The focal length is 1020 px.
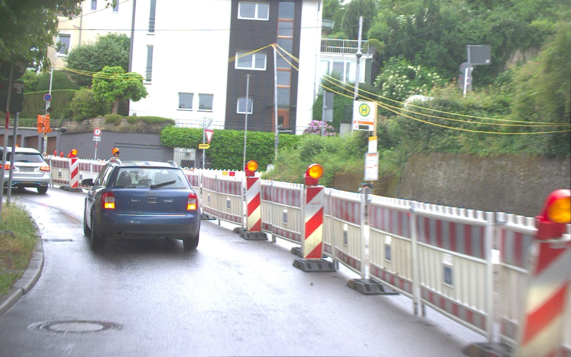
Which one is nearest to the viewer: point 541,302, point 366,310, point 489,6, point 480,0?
point 541,302

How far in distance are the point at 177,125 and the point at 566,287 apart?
48000 mm

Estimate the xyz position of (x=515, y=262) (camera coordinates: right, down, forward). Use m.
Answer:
(1.74, 0.65, 7.65)

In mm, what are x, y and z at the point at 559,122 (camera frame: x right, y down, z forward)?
(6545, -1243, 24142)

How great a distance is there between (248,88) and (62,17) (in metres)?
39.5

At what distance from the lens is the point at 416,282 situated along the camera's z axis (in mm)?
10173

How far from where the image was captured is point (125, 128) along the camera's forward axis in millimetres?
53280

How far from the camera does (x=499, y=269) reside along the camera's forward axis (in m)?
7.88

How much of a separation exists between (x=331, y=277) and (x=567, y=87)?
11.5m

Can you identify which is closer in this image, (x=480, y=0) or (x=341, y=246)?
(x=341, y=246)

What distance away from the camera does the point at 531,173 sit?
2563 centimetres

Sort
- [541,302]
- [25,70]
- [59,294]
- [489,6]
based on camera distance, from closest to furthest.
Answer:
[541,302]
[59,294]
[25,70]
[489,6]

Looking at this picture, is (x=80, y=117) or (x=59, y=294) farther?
(x=80, y=117)

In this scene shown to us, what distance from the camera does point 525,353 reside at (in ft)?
20.4

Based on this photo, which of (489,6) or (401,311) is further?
(489,6)

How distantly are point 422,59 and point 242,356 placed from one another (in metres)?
51.9

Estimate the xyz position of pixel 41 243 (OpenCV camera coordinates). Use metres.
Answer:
(-3.39, 0.95, 14.25)

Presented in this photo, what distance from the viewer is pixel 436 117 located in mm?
30952

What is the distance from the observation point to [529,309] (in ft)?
23.9

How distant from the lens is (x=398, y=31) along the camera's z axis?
206 ft

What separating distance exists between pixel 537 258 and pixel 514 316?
79cm

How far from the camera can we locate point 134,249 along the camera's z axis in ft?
52.7

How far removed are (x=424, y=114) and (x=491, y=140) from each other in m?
3.66
